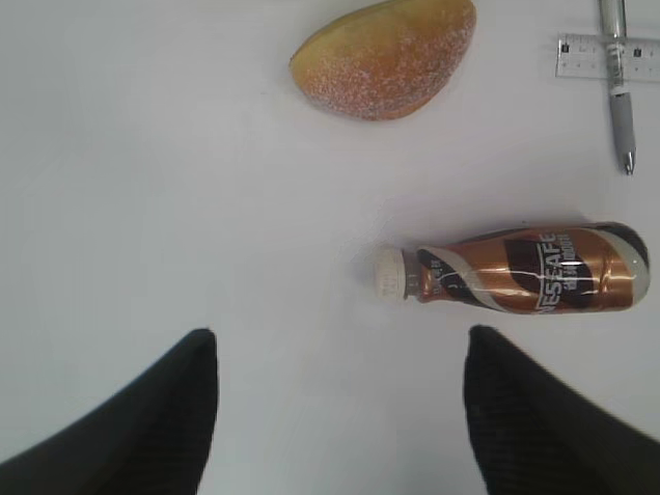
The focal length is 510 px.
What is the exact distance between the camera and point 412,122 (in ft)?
1.135

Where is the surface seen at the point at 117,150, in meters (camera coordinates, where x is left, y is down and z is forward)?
(0.142, -0.065, 0.341)

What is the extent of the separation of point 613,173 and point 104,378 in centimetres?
38.0

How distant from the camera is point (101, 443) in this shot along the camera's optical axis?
0.074m

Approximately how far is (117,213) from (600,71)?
0.341m

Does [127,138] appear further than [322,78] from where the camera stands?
Yes

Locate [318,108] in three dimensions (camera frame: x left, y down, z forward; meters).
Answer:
(0.008, -0.094, 0.343)

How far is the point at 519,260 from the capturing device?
0.309 m

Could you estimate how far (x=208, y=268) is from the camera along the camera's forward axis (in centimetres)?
35.2

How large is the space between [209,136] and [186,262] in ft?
0.285

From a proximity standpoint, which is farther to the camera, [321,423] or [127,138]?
[321,423]

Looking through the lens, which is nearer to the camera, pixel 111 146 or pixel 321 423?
pixel 111 146

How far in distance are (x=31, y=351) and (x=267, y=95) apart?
0.237 meters

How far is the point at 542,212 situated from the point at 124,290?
0.293 meters

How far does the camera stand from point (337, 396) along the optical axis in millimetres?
367

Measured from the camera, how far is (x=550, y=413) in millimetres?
83

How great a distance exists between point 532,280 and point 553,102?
0.130 m

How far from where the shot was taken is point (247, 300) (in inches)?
14.01

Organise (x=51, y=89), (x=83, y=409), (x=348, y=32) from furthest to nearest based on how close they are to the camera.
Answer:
(x=83, y=409)
(x=51, y=89)
(x=348, y=32)

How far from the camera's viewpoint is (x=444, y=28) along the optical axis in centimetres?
28.6

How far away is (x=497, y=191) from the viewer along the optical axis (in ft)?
1.159

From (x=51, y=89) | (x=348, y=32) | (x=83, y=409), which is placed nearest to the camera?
(x=348, y=32)

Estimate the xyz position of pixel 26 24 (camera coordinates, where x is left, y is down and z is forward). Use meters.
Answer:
(0.197, -0.145, 0.330)
